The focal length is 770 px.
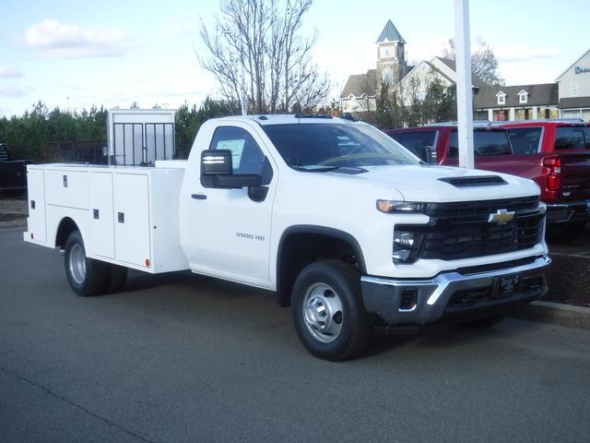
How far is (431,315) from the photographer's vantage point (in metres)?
5.75

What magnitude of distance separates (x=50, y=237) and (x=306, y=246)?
4.66 meters

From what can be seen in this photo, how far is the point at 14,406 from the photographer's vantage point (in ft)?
18.3

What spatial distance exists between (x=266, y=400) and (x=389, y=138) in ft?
11.6

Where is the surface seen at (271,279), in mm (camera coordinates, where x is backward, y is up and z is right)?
(-6926, -515, -210)

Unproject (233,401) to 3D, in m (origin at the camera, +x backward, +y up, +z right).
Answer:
(-5.55, -1.28, -0.44)

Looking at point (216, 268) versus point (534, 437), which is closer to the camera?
point (534, 437)

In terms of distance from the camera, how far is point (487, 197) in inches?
238

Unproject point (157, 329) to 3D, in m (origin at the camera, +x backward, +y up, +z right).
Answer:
(-7.79, -1.09, -1.39)

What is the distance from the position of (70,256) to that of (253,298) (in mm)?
2457

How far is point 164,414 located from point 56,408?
32.6 inches

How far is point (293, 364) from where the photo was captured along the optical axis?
21.1ft

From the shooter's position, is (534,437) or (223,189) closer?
(534,437)

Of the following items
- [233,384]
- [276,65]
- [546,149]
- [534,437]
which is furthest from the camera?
[276,65]

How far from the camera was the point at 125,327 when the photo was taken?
7934 millimetres

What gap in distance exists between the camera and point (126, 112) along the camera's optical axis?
796 inches

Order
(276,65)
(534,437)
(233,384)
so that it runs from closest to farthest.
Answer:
(534,437) → (233,384) → (276,65)

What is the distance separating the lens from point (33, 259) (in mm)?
13000

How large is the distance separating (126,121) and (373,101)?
809 cm

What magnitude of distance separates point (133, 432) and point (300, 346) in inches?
90.0

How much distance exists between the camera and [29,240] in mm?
10688

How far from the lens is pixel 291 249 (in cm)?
679

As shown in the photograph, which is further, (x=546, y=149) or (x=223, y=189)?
(x=546, y=149)
